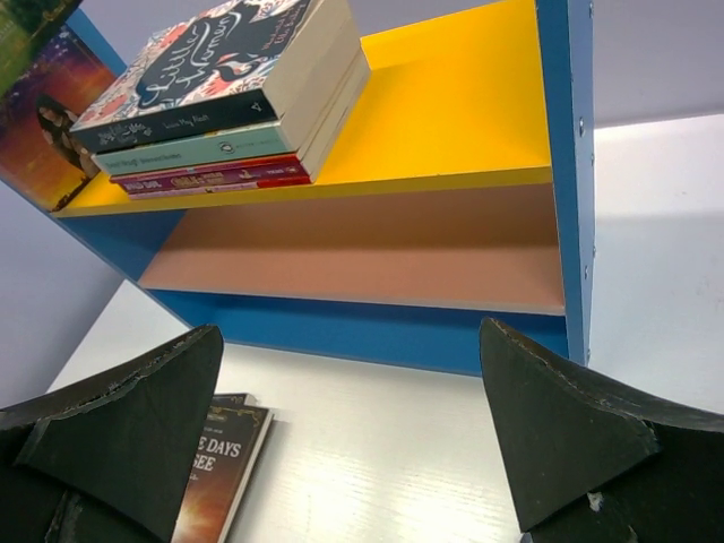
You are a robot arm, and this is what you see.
What is the lateral distance, with direction, from the gripper tips to the book at (238, 427)?
left 0.135 meters
Depth of the book at (238, 427) from the viewer?
0.496 meters
